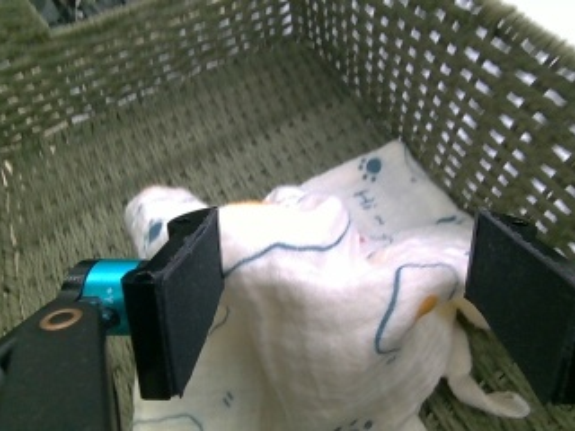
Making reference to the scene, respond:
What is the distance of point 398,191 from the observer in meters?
0.232

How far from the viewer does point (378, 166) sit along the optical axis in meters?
0.242

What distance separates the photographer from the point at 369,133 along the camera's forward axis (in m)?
0.265

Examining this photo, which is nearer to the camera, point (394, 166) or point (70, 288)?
point (70, 288)

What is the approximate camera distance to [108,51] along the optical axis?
27.3cm

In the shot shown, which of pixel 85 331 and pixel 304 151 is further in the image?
pixel 304 151

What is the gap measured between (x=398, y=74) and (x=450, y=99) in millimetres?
43

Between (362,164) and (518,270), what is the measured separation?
17.2 centimetres

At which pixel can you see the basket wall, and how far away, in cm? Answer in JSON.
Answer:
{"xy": [482, 108], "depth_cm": 17.0}

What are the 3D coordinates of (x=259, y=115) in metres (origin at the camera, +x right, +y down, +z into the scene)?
(-0.020, -0.073, 0.286)

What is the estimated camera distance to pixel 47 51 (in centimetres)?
25.7

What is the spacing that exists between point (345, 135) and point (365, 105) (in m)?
0.029

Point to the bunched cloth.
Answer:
(313, 304)

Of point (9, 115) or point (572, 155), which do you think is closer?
point (572, 155)

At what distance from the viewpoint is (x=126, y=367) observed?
0.205 metres

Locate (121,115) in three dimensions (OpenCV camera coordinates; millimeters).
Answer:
(-126, -76, 304)

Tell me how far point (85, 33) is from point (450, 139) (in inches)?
9.38

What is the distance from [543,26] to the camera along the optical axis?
0.129 meters

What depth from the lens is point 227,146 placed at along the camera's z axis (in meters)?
0.275
